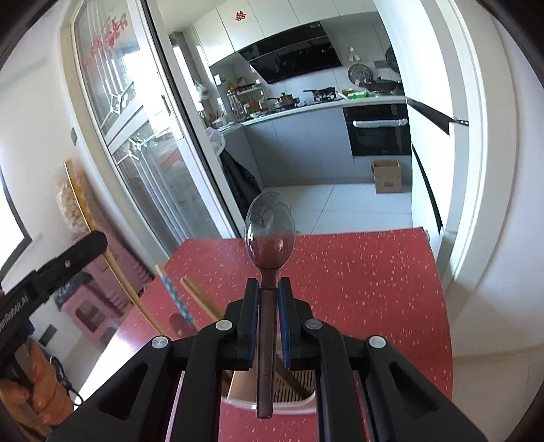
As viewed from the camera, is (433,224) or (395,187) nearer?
(433,224)

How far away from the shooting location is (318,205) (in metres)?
1.702

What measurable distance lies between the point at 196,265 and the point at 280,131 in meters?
1.628

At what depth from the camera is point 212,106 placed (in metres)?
2.055

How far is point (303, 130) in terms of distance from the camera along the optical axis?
168.4 cm

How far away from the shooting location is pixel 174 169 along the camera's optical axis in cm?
72.1

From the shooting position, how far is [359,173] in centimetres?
169.3

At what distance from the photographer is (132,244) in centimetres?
121.6

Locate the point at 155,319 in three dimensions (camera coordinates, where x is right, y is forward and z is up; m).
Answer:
(-0.278, 0.442, -0.219)

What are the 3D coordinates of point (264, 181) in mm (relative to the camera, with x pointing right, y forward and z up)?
(-26, 2264, 564)

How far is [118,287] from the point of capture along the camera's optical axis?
1.196 metres

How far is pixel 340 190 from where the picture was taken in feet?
5.791

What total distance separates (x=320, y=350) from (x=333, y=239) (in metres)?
0.445

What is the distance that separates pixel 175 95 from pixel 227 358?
59.4 centimetres

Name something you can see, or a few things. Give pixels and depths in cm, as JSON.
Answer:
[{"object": "translucent brown plastic spoon", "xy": [270, 235], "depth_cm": 12.1}]

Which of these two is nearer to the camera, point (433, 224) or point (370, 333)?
point (370, 333)

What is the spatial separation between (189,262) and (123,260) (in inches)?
40.48
